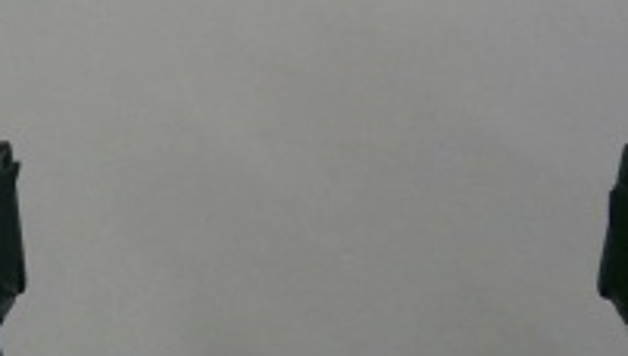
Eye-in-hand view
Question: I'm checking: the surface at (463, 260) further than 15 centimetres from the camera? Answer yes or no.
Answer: Yes.

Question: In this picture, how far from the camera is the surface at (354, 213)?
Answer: Around 21.6 centimetres.

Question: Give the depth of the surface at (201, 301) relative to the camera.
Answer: Around 20.3 centimetres.

